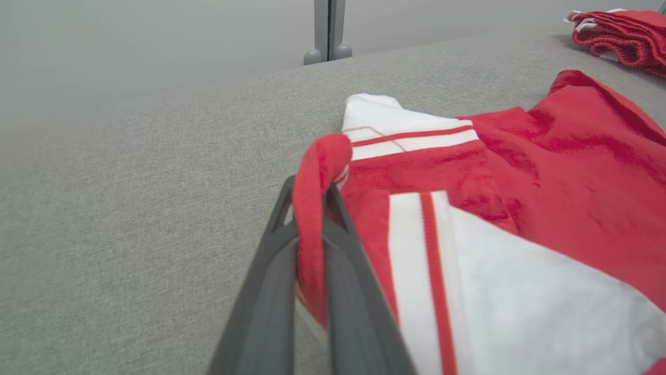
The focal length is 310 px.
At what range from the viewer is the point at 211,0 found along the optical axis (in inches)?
19.36

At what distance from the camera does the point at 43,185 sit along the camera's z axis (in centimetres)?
23.1

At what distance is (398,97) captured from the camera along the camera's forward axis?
11.88 inches

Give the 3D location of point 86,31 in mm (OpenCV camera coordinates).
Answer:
(-404, -255, 458)

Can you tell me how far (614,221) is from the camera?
18.3 centimetres

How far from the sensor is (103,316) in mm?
168

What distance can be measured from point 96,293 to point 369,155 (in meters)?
0.181

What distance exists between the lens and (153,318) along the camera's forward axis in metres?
0.167

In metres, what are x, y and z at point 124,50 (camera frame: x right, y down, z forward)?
(-0.364, -0.239, 0.499)

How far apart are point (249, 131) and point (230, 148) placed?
1.03 inches

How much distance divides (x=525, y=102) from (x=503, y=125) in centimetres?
7.7

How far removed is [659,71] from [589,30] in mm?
89

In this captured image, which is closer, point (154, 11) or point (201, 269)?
point (201, 269)

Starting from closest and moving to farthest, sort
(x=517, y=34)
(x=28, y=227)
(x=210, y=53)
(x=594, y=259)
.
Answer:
(x=594, y=259), (x=28, y=227), (x=517, y=34), (x=210, y=53)

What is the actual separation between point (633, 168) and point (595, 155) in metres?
0.024

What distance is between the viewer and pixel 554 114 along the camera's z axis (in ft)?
0.790

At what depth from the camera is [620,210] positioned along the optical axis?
0.614 ft

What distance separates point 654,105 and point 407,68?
245mm

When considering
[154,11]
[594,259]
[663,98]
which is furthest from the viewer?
[154,11]

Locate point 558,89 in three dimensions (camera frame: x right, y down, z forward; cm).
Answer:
(19.5, -8.5, 26.5)

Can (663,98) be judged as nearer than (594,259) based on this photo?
No

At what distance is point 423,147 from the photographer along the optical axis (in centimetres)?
19.0
